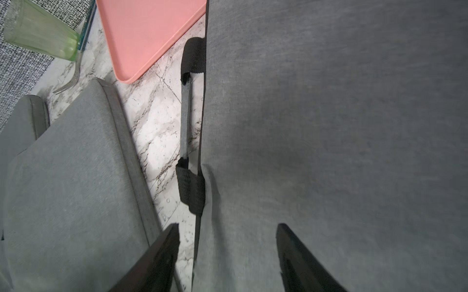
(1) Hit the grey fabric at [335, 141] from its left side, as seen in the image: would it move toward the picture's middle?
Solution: No
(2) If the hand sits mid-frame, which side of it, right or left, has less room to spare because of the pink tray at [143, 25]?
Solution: Left
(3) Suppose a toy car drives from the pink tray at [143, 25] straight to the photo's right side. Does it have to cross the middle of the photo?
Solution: Yes
